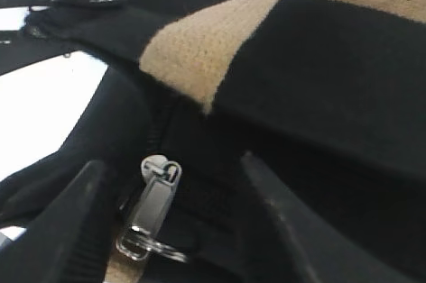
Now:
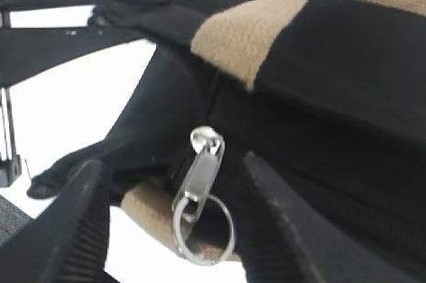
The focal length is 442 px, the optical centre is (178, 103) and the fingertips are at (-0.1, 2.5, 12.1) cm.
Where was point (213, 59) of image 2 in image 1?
[165, 78]
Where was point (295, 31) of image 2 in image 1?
[259, 43]
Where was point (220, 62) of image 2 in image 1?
[174, 82]
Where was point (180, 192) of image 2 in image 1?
[127, 226]
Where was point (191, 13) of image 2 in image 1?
[146, 20]
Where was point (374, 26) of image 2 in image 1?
[344, 30]
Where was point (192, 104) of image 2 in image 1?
[143, 129]
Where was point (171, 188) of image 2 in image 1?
[121, 219]
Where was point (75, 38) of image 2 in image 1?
[8, 48]
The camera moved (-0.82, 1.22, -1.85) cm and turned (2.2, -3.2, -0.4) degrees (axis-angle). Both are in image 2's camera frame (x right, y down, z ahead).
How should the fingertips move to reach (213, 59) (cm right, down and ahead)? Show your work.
Same point in image 1: (165, 78)
Lens distortion: small
With the camera's turn undone = (165, 78) rotated by (-2.2, 3.2, 0.4) degrees = (190, 95)
Shift in y = 95 - 59 = 36 px
Pixels from centre = 95 - 103 = -8 px
Depth = (focal length × move down - pixels from centre × move ahead) / shift = (442 × 1.22 - (-8) × (-1.85)) / 36 = (539.24 - 14.8) / 36 = 524.44 / 36 = 14.6 cm
Right of the camera = (x - centre x) × depth / focal length = (213 - 178) × 14.6 / 442 = 1.2 cm
Down from the camera = (y - centre y) × depth / focal length = (59 - 103) × 14.6 / 442 = -1.5 cm
From the fingertips = (right, down, depth) - fingertips = (1.2, -1.5, 14.6) - (-0.1, 2.5, 12.1) = (1.3, -4.0, 2.5) cm
Between the fingers? no
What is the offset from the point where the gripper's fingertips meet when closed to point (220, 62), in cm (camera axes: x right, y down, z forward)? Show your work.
Same point in image 1: (174, 82)
Lens distortion: small
With the camera's turn undone = (174, 82) rotated by (-2.2, 3.2, 0.4) degrees = (199, 99)
Shift in y = 99 - 62 = 37 px
Pixels from centre = 99 - 103 = -4 px
Depth = (focal length × move down - pixels from centre × move ahead) / shift = (442 × 1.22 - (-4) × (-1.85)) / 37 = (539.24 - 7.4) / 37 = 531.84 / 37 = 14.4 cm
Right of the camera = (x - centre x) × depth / focal length = (220 - 178) × 14.4 / 442 = 1.4 cm
Down from the camera = (y - centre y) × depth / focal length = (62 - 103) × 14.4 / 442 = -1.3 cm
From the fingertips = (right, down, depth) - fingertips = (1.4, -1.3, 14.4) - (-0.1, 2.5, 12.1) = (1.5, -3.8, 2.3) cm
Between the fingers? no
